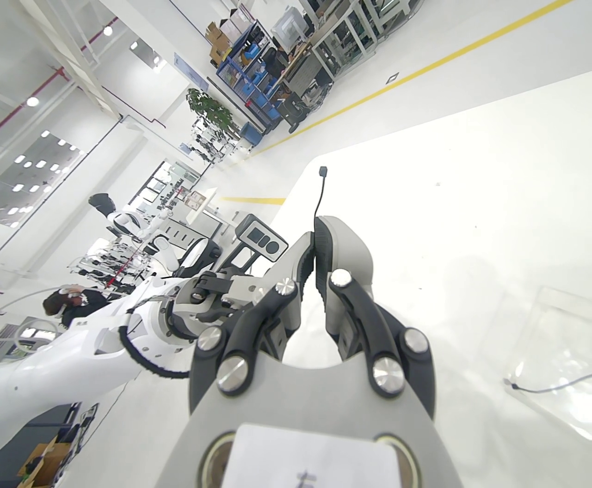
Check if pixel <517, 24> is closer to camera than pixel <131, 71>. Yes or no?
Yes
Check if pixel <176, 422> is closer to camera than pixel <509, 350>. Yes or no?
No
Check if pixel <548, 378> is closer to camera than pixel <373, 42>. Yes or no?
Yes
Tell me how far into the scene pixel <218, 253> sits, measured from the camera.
About 2.85 m
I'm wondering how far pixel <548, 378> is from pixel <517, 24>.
About 2.27 m
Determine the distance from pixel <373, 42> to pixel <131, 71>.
About 5.51 m
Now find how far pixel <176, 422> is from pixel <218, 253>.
About 1.72 m
